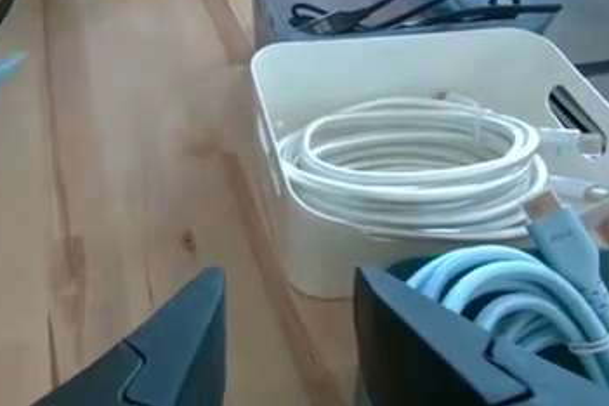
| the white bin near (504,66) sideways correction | Right 16 centimetres. |
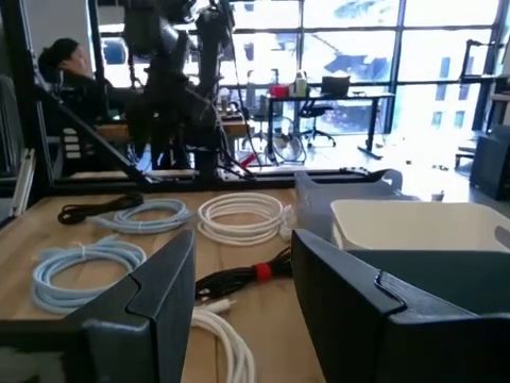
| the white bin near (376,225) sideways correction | Right 20 centimetres. |
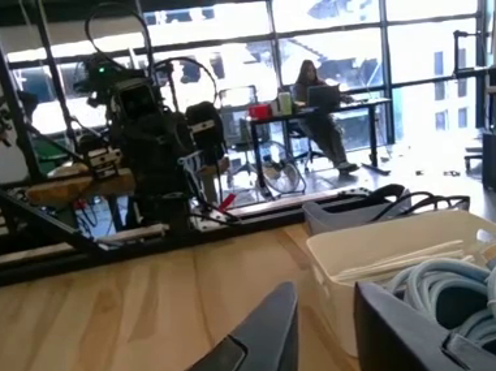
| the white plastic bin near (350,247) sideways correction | Right 5 centimetres. |
